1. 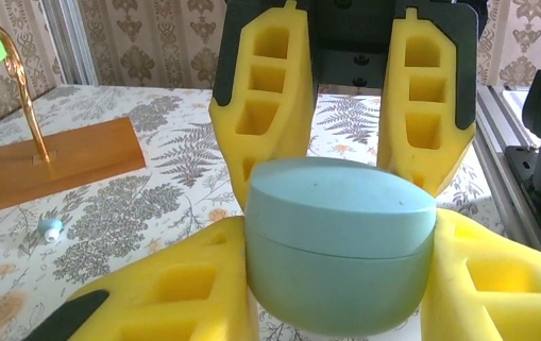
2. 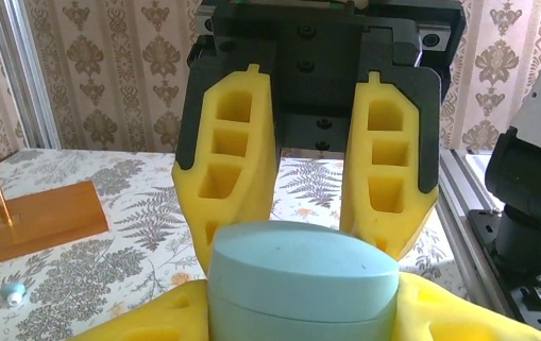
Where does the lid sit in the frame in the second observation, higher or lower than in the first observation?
lower

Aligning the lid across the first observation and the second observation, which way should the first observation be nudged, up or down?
down

